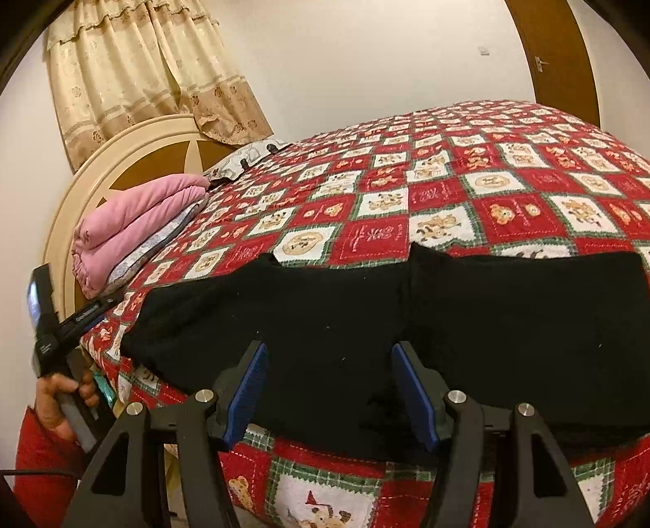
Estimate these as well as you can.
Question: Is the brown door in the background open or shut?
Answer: Shut

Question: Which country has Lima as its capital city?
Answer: Peru

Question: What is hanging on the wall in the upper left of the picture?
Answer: It is a beige and gold patterned curtain.

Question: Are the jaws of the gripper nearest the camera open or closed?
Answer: Open

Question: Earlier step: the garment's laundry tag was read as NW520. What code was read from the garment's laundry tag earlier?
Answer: The laundry tag code was NW520.

Question: Say how much deeper the bed at (469, 195) sits than the spot at pixel (258, 418). Measure in inches. Just the number.
Answer: 4.7

